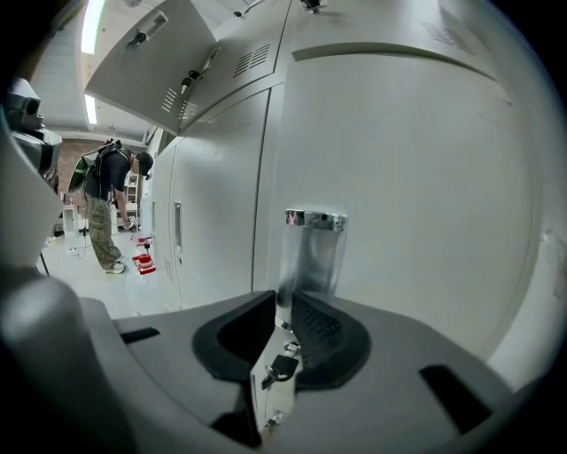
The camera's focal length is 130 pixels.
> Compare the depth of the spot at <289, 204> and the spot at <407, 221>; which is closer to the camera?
That's the spot at <407, 221>.
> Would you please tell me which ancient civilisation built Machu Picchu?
The Inca
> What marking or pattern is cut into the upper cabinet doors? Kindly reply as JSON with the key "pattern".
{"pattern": "rows of ventilation slots"}
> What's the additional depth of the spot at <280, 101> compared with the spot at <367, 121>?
The gap is 32 mm.
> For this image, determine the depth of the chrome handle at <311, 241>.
Maybe 112 mm.
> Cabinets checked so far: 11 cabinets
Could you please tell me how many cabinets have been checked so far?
So far, 11 cabinets have been checked.
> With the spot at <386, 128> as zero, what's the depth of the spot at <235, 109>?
Around 69 mm deeper.
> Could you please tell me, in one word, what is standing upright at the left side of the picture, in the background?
Person
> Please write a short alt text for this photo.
A gripper's view of pale metal cabinets, with a person leaning forward in the background.
